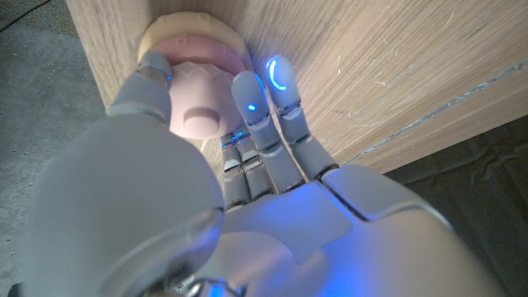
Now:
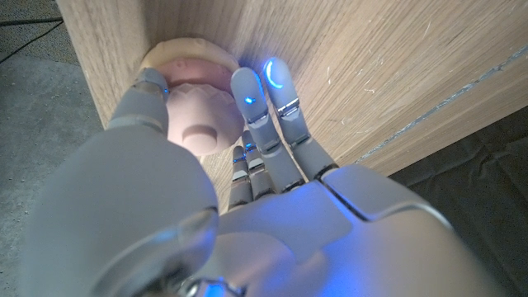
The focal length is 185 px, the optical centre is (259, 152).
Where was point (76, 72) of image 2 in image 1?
[77, 45]
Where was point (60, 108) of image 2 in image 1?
[62, 82]
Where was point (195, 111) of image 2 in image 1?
[196, 92]
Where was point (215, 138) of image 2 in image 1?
[218, 122]
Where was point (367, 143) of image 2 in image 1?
[372, 137]
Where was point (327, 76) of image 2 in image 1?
[338, 65]
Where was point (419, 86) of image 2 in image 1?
[432, 81]
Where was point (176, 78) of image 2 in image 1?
[178, 56]
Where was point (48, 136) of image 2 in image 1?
[50, 110]
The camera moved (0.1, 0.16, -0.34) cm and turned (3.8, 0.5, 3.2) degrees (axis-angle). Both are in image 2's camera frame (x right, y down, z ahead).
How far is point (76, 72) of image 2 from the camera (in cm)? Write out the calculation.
Match in image 1: (77, 45)
Lens distortion: small, but non-square pixels can throw off triangulation
Estimated depth ≈ 91.1 cm
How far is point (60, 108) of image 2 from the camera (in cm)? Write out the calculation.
Match in image 1: (62, 82)
Lens distortion: small, but non-square pixels can throw off triangulation
Estimated depth ≈ 86.1 cm
